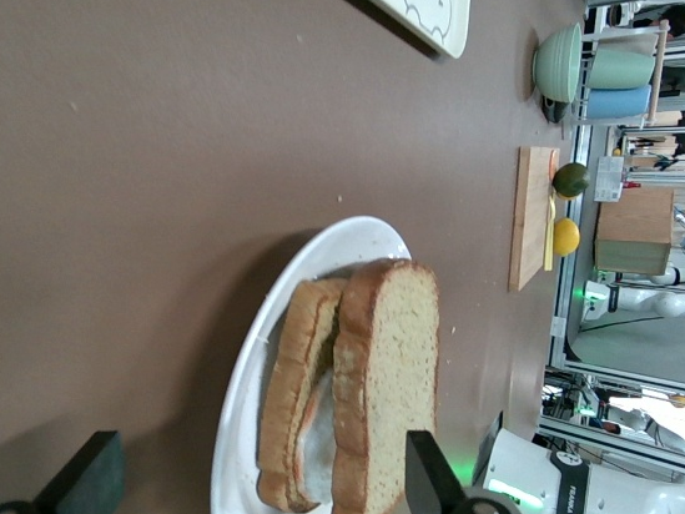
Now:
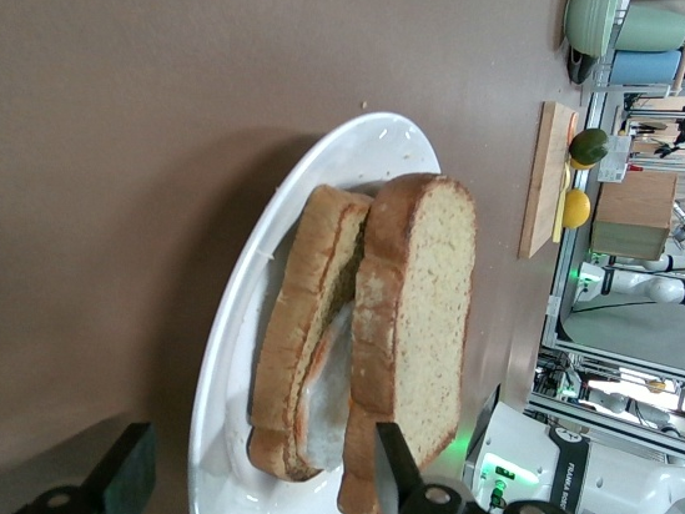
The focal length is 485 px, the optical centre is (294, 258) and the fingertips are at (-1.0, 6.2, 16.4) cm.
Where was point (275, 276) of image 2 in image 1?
[272, 350]
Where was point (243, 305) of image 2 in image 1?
[248, 376]
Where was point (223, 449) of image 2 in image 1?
[237, 490]
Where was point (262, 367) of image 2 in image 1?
[265, 422]
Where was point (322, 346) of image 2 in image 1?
[311, 403]
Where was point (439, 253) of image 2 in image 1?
[403, 322]
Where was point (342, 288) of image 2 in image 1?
[325, 356]
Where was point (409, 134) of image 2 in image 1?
[374, 226]
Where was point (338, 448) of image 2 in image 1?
[329, 484]
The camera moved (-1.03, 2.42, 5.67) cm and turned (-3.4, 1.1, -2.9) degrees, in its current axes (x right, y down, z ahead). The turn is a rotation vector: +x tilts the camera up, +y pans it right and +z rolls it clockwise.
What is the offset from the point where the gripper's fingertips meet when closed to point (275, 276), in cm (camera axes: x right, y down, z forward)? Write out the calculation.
Same point in image 1: (272, 350)
Lens distortion: small
Without the rotation = (272, 350) rotated by (3.4, -1.1, 2.9) degrees = (259, 319)
Disparity in y = 319 - 276 = 43 px
Pixels from centre = 319 - 258 = 61 px
Depth = (focal length · move down - pixels from centre · move ahead) / disparity = (485 · 2.42 - 61 · 5.67) / 43 = (1173.7 - 345.87) / 43 = 827.83 / 43 = 19.3 cm
Right of the camera = (x - centre x) · depth / focal length = (275 - 294) · 19.3 / 485 = -0.8 cm
Down from the camera = (y - centre y) · depth / focal length = (276 - 258) · 19.3 / 485 = 0.7 cm
From the fingertips = (right, down, depth) - fingertips = (-0.8, 0.7, 19.3) - (-1.0, 6.2, 16.4) = (0.2, -5.5, 2.9) cm
Between the fingers? no
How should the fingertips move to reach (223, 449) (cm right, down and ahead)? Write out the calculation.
Same point in image 1: (237, 490)
Lens distortion: small
Without the rotation = (237, 490) rotated by (3.4, -1.1, 2.9) degrees = (218, 453)
Disparity in x = 218 - 223 = -5 px, too small to triangulate
Depth by eye ≈ 15.5 cm
Right of the camera = (x - centre x) · depth / focal length = (223 - 294) · 15.5 / 485 = -2.3 cm
Down from the camera = (y - centre y) · depth / focal length = (449 - 258) · 15.5 / 485 = 6.1 cm
From the fingertips = (right, down, depth) - fingertips = (-2.3, 6.1, 15.5) - (-1.0, 6.2, 16.4) = (-1.3, -0.1, -0.9) cm
Between the fingers? yes
